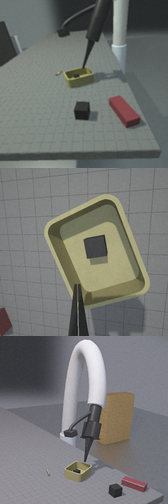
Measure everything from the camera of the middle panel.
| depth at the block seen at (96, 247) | 14.1 cm |
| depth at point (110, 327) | 18.2 cm |
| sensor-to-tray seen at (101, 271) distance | 16.7 cm |
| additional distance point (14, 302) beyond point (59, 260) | 6.6 cm |
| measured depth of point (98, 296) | 15.5 cm |
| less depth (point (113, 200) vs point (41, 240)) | point (113, 200) |
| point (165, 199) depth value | 14.2 cm |
